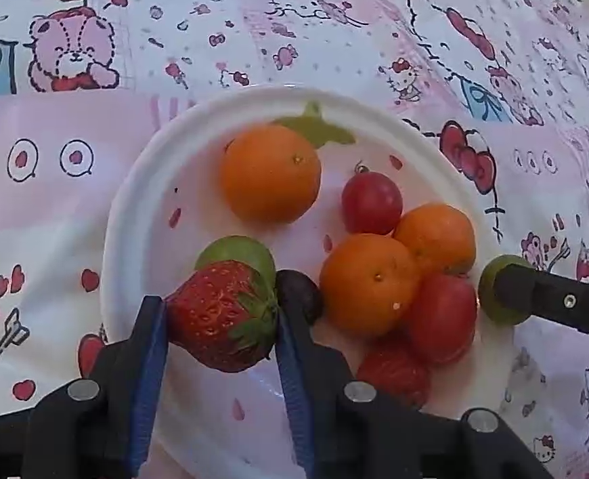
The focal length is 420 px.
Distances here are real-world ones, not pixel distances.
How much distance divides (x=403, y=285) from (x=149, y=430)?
11.3 centimetres

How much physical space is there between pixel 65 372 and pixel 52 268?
0.039 meters

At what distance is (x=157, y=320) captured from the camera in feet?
0.340

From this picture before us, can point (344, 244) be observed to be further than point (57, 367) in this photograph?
Yes

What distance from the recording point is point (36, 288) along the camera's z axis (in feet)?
0.430

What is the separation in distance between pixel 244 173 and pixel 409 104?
0.423ft

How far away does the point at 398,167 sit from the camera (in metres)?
0.222

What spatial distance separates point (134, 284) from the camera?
13.5cm

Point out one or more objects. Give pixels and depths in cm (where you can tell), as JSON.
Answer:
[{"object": "strawberry", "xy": [222, 324], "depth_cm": 10.8}, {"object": "dark fruit", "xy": [302, 292]}, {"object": "lime", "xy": [491, 277], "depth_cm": 18.2}, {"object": "white plate", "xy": [143, 206], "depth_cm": 14.7}, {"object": "small green fruit", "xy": [235, 251]}]

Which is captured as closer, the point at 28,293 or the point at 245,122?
the point at 28,293

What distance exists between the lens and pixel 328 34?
0.244 m

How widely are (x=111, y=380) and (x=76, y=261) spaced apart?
0.254 feet

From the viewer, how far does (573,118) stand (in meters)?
0.327

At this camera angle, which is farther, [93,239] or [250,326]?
[93,239]

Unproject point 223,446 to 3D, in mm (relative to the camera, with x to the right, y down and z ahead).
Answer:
(-22, 73, 132)

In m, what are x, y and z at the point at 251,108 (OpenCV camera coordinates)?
(-0.019, -0.060, 0.185)

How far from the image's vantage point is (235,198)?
0.168 metres

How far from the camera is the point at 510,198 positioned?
0.247 m
